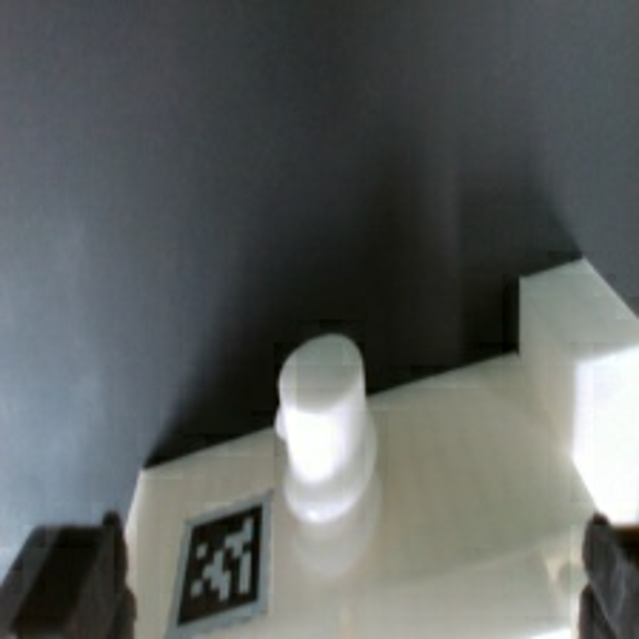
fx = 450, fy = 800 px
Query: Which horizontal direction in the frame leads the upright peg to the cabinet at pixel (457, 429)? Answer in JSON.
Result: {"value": "right"}
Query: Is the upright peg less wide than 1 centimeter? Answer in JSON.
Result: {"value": false}
